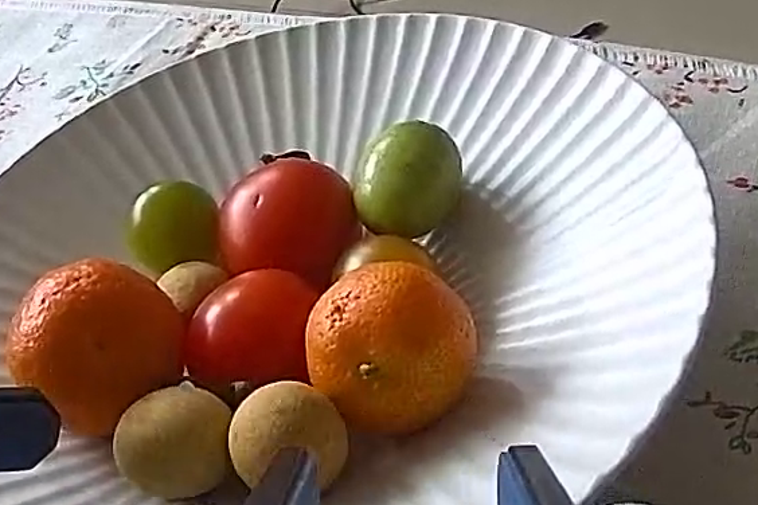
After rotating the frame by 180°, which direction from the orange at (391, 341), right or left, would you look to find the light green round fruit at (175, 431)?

Right

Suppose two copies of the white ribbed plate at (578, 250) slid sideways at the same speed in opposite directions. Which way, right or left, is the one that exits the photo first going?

Right

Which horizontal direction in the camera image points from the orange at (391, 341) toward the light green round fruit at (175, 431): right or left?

Left

